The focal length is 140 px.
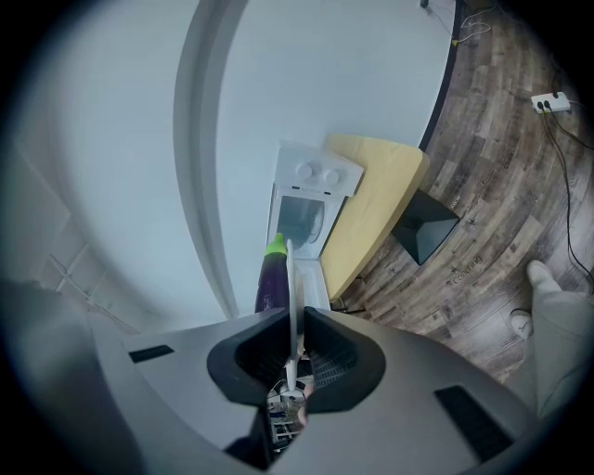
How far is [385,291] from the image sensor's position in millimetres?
1059

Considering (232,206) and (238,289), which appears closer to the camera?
(232,206)

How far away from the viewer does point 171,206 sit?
0.642 meters

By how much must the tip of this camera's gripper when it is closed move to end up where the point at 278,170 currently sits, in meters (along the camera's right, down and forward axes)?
(-0.044, -0.224, 0.230)

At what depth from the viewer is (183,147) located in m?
0.532

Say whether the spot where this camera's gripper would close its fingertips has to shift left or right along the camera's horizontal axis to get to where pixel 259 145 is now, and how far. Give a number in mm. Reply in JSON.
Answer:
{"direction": "left", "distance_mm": 208}

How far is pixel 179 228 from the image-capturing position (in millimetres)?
747

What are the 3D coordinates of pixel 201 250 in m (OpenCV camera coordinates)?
(-0.766, 0.104, 0.976)

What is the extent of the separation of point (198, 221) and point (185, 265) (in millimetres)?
436

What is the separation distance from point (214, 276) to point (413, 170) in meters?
1.636

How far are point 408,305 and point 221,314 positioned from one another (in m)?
2.193

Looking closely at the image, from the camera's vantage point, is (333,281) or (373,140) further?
(333,281)

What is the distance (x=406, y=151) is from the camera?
0.237 meters

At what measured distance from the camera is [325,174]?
1.170 ft

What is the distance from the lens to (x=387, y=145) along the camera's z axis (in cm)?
29.0

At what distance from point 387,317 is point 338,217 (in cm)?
106.9

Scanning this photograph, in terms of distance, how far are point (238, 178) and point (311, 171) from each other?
61.4 centimetres

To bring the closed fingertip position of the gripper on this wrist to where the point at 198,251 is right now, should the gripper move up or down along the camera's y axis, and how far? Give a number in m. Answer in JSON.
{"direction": "down", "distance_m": 0.059}

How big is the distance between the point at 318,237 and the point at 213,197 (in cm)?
73.4

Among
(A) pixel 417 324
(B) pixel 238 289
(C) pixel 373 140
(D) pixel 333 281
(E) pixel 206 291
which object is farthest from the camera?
(B) pixel 238 289

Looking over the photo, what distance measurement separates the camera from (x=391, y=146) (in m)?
0.278

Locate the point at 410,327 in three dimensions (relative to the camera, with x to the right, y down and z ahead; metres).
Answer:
(0.814, 0.658, 0.754)

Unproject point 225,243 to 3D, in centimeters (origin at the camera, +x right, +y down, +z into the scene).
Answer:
(-60.1, 5.5, 107.8)

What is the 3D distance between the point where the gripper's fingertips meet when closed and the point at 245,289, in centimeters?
170.5

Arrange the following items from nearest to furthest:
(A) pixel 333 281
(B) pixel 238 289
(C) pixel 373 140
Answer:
1. (C) pixel 373 140
2. (A) pixel 333 281
3. (B) pixel 238 289

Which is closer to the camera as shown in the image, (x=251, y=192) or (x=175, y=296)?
(x=251, y=192)

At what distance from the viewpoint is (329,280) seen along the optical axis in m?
0.559
